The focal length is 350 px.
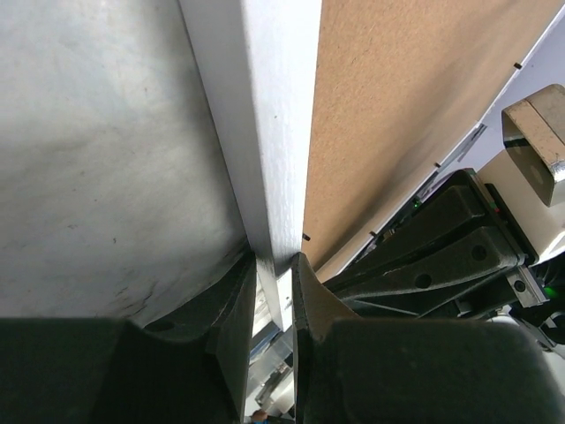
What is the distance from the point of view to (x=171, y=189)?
0.080m

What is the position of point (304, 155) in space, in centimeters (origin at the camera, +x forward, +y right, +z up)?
(8.8, 0.5, 1.5)

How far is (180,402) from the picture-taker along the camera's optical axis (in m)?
0.054

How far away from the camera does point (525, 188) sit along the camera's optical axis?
0.596 ft

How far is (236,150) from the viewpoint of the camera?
0.265ft

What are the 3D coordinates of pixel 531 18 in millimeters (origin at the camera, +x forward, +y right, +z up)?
(270, 194, 156)

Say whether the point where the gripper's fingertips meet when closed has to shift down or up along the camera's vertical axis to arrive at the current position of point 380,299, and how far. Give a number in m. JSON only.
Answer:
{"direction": "down", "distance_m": 0.034}

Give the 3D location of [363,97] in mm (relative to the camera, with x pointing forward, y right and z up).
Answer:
(132, 30, 45)

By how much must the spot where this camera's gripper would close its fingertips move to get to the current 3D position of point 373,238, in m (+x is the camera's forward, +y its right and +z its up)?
(0.303, 0.122, -0.010)

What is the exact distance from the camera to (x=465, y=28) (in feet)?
0.561

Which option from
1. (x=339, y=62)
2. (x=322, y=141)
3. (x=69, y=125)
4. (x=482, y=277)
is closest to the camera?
(x=69, y=125)

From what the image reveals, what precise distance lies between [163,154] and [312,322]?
1.85 inches

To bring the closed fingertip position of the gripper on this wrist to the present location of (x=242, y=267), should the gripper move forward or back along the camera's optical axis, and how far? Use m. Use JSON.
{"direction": "back", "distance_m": 0.028}

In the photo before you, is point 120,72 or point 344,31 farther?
point 344,31

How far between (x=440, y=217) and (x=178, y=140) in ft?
0.546

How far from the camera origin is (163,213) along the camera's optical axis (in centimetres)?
8.3

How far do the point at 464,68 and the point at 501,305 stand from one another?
0.152 m

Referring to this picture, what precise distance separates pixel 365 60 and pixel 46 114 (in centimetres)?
9.6

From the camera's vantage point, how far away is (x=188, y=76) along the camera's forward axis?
0.201 ft

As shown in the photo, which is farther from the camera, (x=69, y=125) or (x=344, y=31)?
(x=344, y=31)

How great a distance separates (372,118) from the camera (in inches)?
6.12

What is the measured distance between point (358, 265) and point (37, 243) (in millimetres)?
181

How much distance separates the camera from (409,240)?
205 millimetres

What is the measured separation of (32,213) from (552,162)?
180mm

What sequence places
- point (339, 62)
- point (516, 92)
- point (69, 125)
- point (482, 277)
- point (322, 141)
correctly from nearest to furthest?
point (69, 125)
point (339, 62)
point (322, 141)
point (482, 277)
point (516, 92)

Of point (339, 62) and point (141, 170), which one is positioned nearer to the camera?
point (141, 170)

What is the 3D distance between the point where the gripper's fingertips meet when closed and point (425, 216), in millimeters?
105
